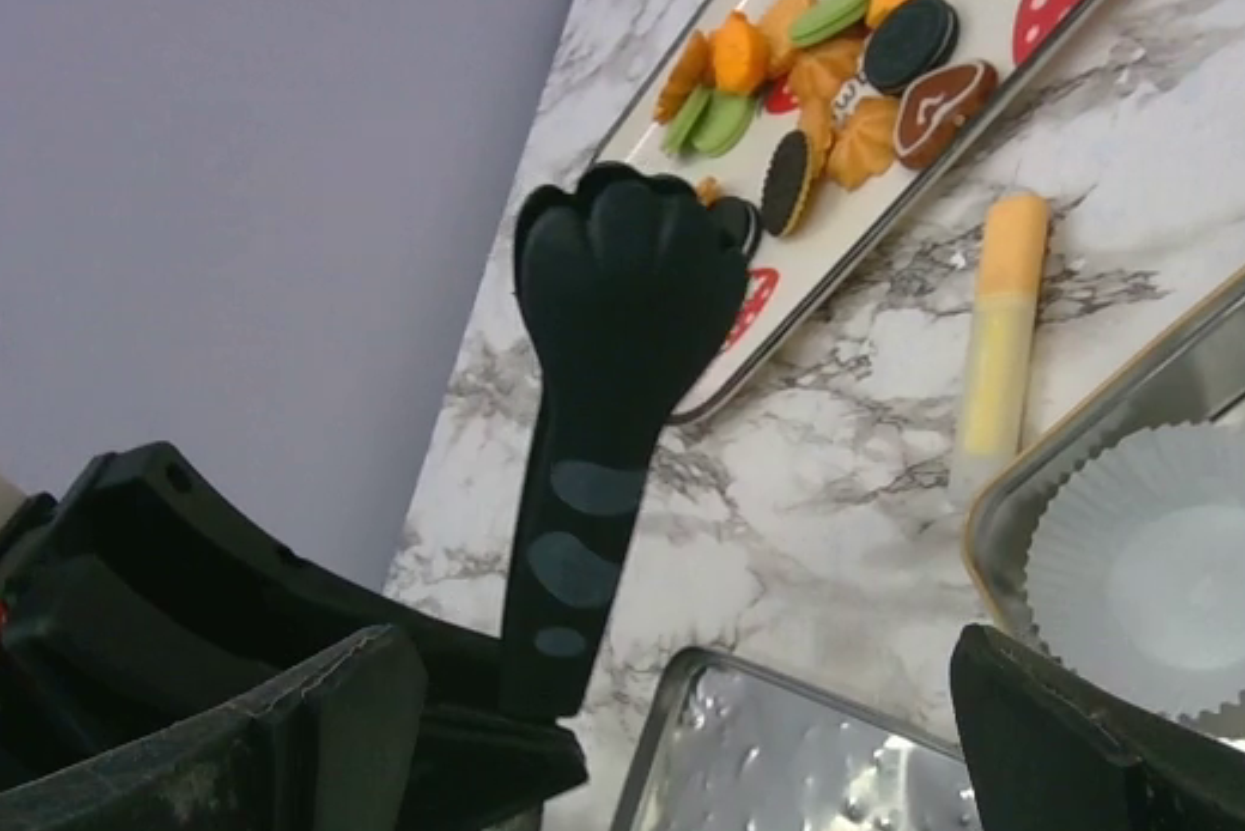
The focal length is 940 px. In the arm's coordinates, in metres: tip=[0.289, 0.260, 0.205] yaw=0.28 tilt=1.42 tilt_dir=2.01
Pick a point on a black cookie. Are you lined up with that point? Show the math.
Black cookie: pixel (911, 44)
Spot straight below the gripper: (1177, 805)
Offset right in the image ≈ -0.026 m
Offset up in the image ≈ 0.331 m
Image right, in the arm's axes = (cos(yaw), sin(yaw)) = (cos(0.28), sin(0.28)) = (0.961, 0.276)
Image up, in the arm's axes = (-sin(yaw), cos(yaw)) = (-0.276, 0.961)
Move = offset right × image right + offset up × image up = -0.026 × (0.961, 0.276) + 0.331 × (-0.276, 0.961) = (-0.116, 0.311) m
Goal = tip + move = (0.289, 0.260) + (-0.116, 0.311) = (0.173, 0.571) m
Length of the move = √((-0.116)² + 0.311²) = 0.332 m
Lined up (within 0.02 m)? 0.332 ≥ 0.02, so no
